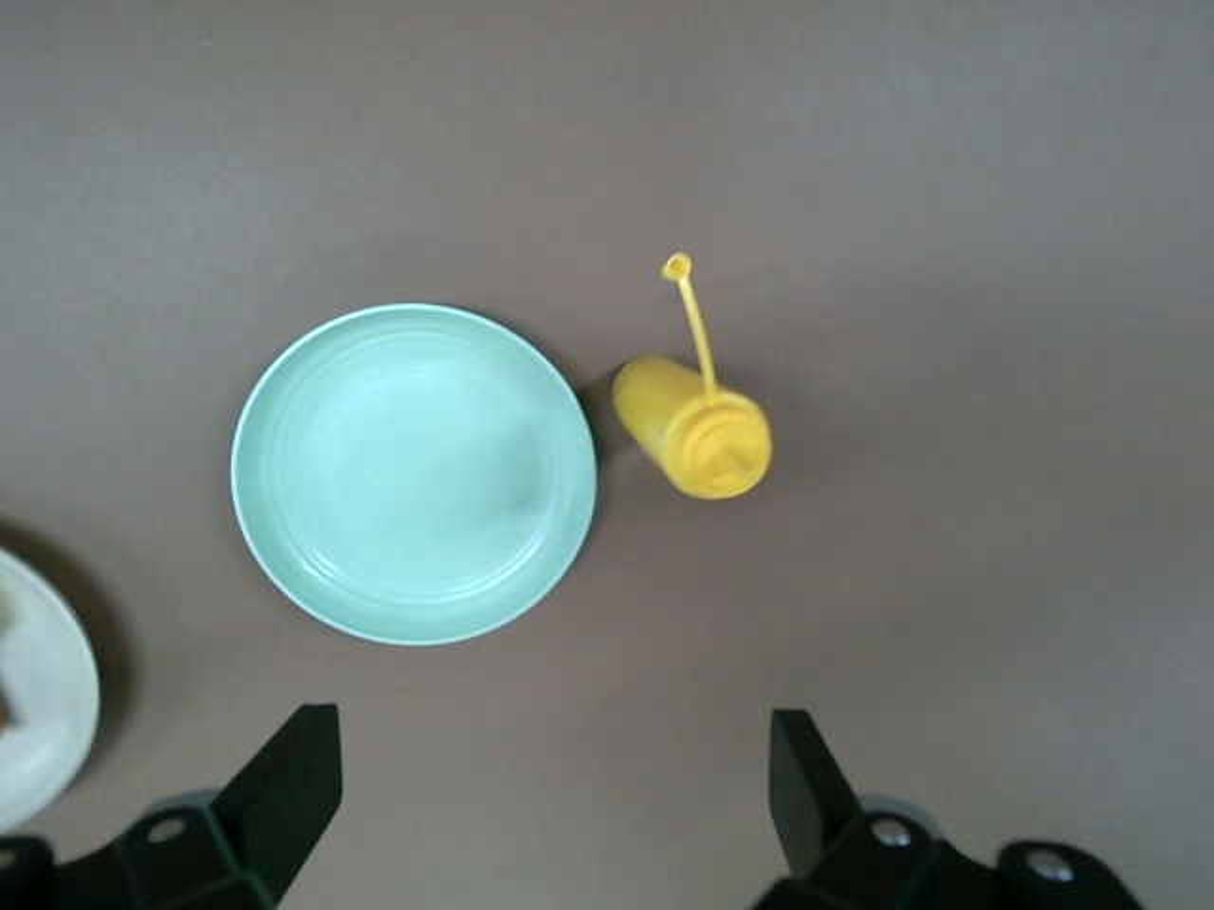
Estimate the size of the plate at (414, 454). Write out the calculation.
True size: about 19.8 cm
Edges: (232, 473), (594, 473)
Size in the image = 594 - 232 = 362 px
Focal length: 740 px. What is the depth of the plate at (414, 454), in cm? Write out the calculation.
Distance = focal length * true size / size in the image = 740 * 19.8 / 362 = 40.5 cm
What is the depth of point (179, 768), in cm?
45.1
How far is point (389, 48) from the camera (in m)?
0.379
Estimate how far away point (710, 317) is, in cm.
44.2
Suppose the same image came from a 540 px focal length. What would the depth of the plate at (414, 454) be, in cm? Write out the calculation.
Distance = focal length * true size / size in the image = 540 * 19.8 / 362 = 29.5 cm
